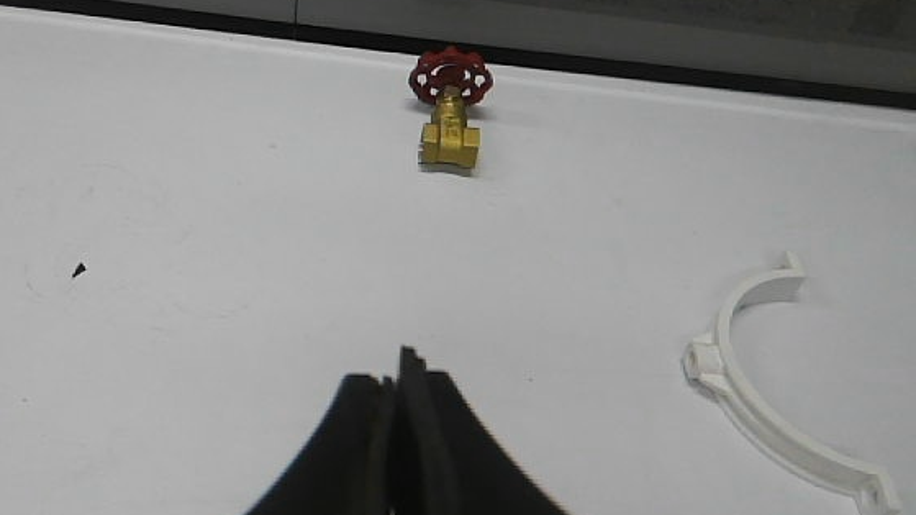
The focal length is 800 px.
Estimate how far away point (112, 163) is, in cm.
46.1
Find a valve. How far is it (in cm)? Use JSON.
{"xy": [451, 79], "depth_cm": 50.6}
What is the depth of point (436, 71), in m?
0.50
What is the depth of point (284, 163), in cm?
47.7
